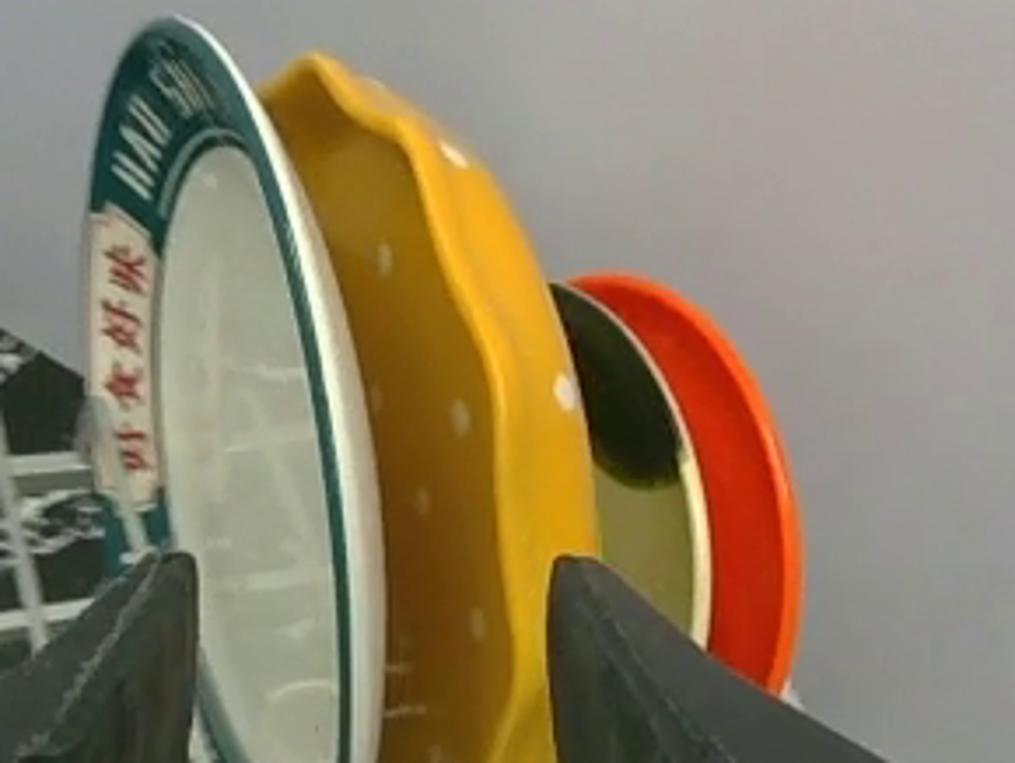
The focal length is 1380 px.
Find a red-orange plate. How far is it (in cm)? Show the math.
Location: (726, 411)
Edges: (643, 279), (790, 661)
Size in pixels = sqrt((790 - 643)**2 + (661 - 279)**2) = 409 px
Physical size ~ 9.9 cm
Distance = focal length * physical size / size in pixels = 1380 * 9.9 / 409 = 33.4 cm
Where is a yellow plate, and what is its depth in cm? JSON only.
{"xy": [460, 344], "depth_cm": 24.1}
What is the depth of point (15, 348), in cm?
69.7
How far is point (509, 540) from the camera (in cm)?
23.3
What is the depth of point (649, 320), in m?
0.339
